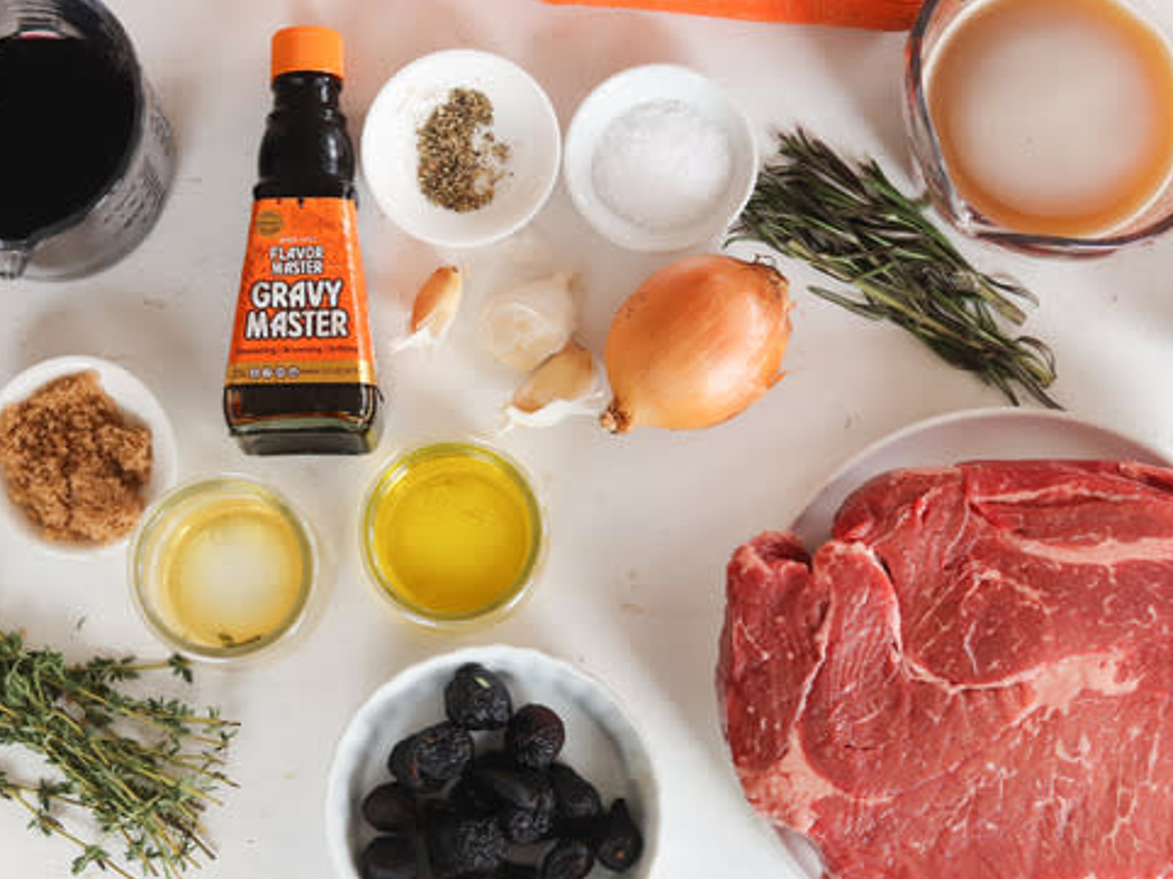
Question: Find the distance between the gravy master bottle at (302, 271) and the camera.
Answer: about 39.7 centimeters

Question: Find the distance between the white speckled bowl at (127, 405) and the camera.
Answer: about 41.8 centimeters

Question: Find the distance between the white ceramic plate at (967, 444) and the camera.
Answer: about 42.2 centimeters

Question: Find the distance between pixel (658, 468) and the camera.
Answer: about 44.3 centimeters

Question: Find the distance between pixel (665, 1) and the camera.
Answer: about 44.2 centimeters

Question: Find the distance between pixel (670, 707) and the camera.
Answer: about 44.0 centimeters

